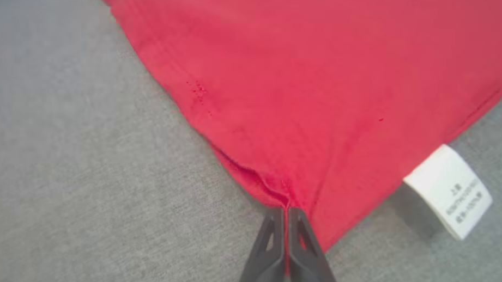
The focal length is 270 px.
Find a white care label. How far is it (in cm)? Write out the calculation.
Location: (448, 191)
Endpoints: (424, 160), (479, 221)
Span in pixels = √((479 − 424)² + (221 − 160)²) = 82 px
True span ≈ 3.0 cm
Depth = focal length × true span ÷ span in pixels = 270 × 3.0 ÷ 82 = 9.9 cm
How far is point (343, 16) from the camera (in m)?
0.162
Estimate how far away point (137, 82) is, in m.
0.159
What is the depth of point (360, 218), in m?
0.118
